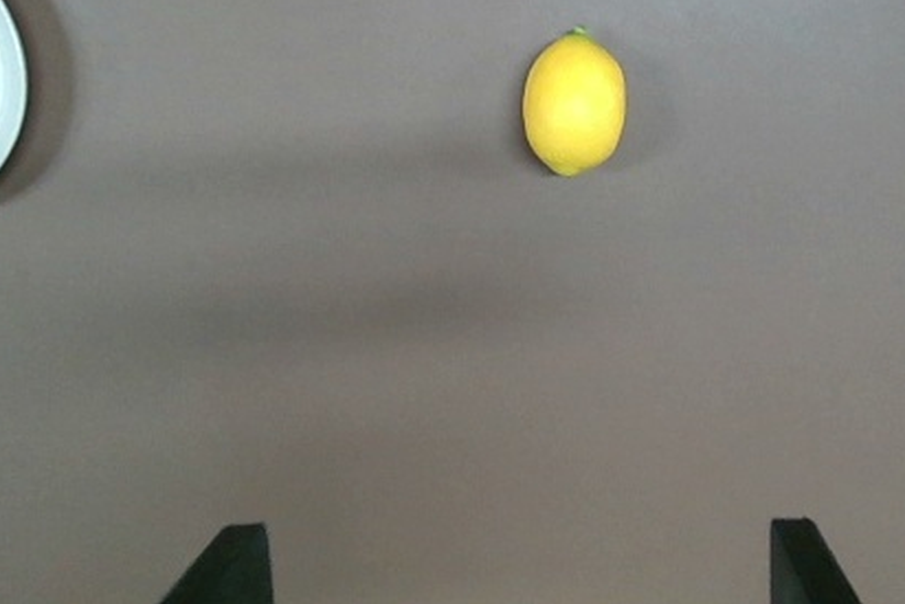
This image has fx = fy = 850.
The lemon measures six centimetres across.
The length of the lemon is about nine centimetres.
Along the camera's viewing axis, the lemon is fifty-one centimetres out.
